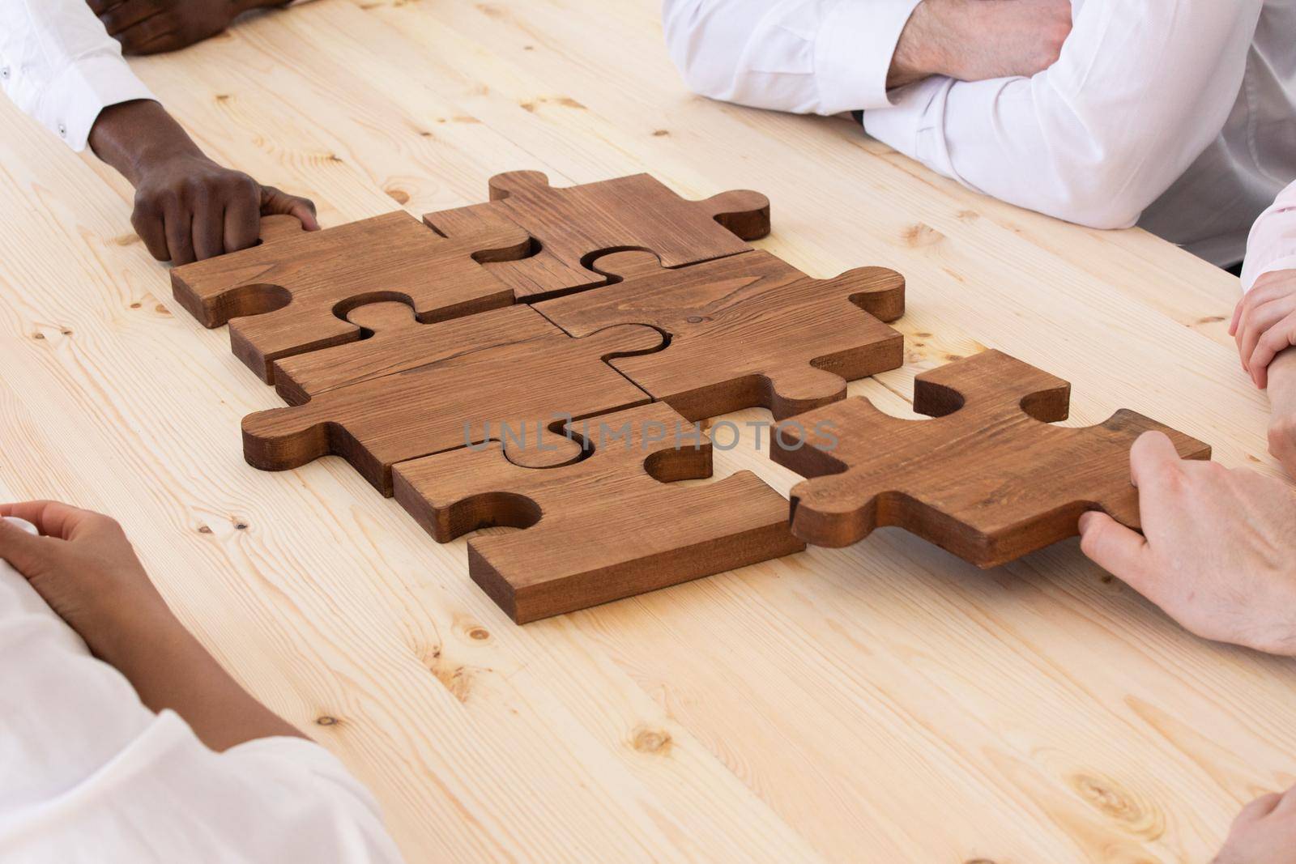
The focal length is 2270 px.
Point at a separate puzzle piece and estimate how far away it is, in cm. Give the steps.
Pixel: (965, 464)
Edge pixels: (775, 460), (1207, 453)
Apparent size = √((1207 - 775)² + (460 - 453)²) = 432 px
Physical size ≈ 22.0 cm
Depth = focal length × physical size / apparent size = 2270 × 22.0 / 432 = 115.6 cm
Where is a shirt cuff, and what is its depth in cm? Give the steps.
Pixel: (87, 96)
Edge pixels: (43, 123), (130, 70)
Apparent size = √((130 - 43)² + (123 - 70)²) = 102 px
Physical size ≈ 7.2 cm
Depth = focal length × physical size / apparent size = 2270 × 7.2 / 102 = 160.2 cm
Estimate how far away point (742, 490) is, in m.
1.184
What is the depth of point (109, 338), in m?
1.396
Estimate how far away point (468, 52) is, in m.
1.922
